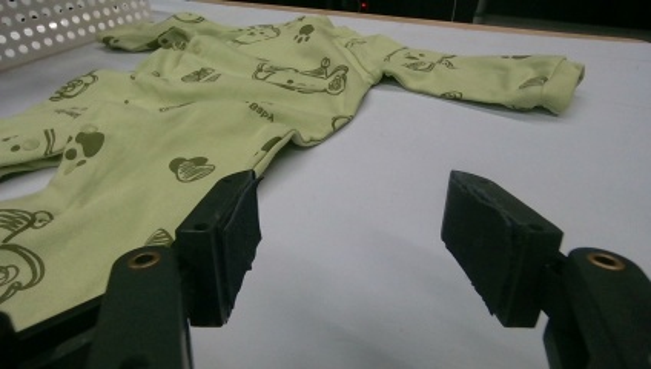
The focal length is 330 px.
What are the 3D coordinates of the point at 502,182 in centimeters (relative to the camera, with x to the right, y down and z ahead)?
(10.3, -0.1, 19.3)

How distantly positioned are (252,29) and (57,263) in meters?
0.333

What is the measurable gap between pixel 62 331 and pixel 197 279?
0.95 inches

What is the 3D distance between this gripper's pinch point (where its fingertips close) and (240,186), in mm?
40

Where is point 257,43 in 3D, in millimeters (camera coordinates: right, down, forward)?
(-78, -161, 382)

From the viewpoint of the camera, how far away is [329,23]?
0.397 metres

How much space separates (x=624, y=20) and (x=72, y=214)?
4.512 ft

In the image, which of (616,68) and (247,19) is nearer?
(616,68)

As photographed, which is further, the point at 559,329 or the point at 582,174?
the point at 582,174

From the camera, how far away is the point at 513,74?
0.926 feet

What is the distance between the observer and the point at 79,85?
11.92 inches

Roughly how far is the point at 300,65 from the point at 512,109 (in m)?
0.200

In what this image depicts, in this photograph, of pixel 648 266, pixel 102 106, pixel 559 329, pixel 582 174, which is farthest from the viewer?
pixel 102 106

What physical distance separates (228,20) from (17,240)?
1.443 feet

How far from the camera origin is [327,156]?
0.222 metres

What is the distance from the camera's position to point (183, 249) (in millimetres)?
69

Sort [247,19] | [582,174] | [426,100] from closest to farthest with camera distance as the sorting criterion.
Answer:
[582,174] → [426,100] → [247,19]

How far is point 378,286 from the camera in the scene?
14.5 cm

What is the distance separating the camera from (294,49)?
359 millimetres

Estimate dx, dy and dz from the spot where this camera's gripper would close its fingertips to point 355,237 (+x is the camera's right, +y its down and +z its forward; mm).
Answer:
(6, 20, 55)

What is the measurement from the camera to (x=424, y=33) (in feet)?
1.353

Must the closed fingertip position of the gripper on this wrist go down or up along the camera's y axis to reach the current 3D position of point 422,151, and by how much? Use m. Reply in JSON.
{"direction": "up", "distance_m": 0.028}

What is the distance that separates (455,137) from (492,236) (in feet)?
0.547

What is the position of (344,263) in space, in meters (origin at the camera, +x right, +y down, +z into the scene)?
(0.009, 0.037, 0.156)

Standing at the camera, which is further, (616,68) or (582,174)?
(616,68)

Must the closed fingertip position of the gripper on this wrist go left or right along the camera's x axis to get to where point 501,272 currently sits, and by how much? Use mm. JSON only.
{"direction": "right", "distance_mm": 31}

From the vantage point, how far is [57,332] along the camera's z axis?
60 mm
